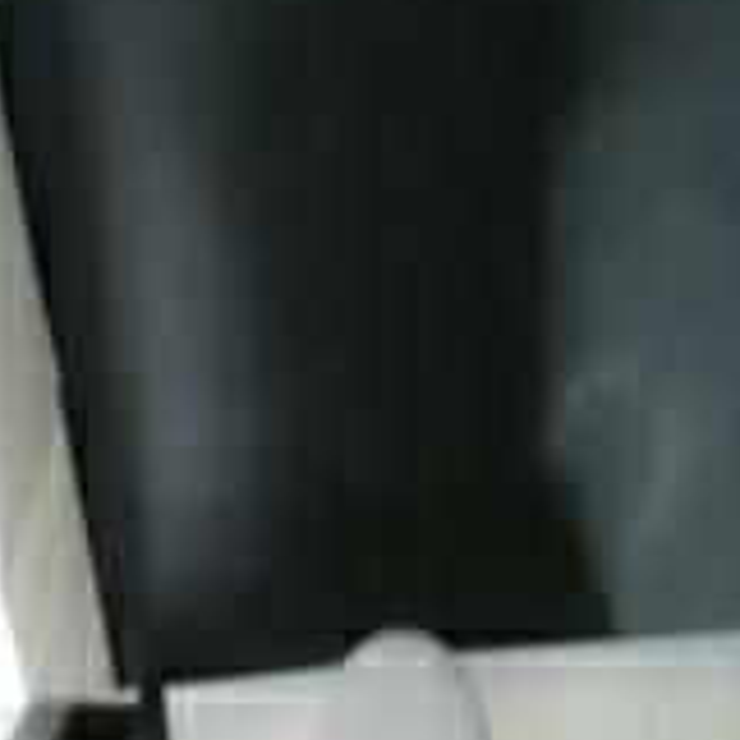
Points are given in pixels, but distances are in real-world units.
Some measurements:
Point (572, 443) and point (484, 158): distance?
That's roughly 4.3cm.
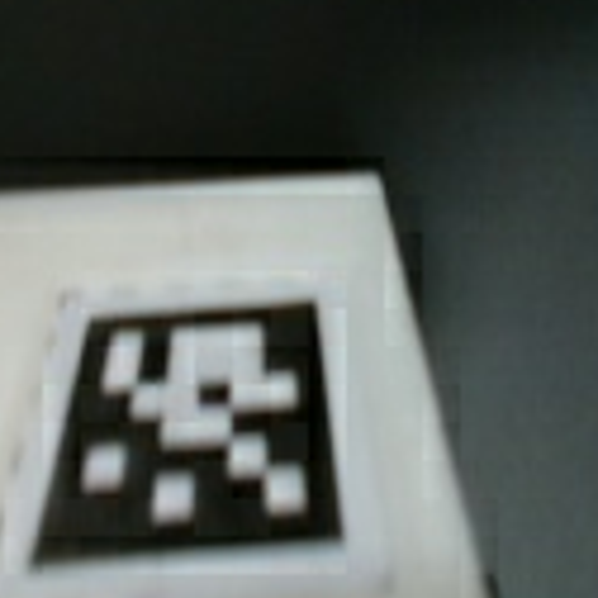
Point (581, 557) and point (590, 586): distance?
That's roughly 0.3cm.
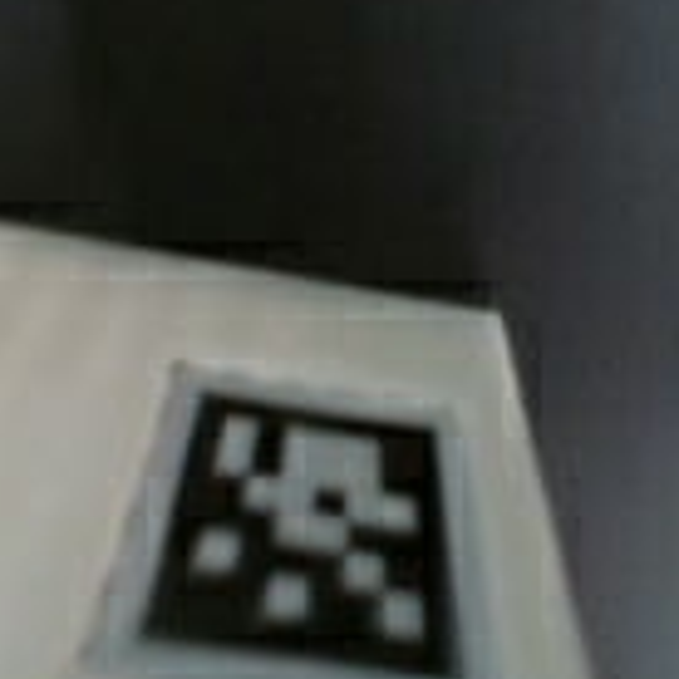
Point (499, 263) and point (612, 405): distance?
That's roughly 1.5cm.
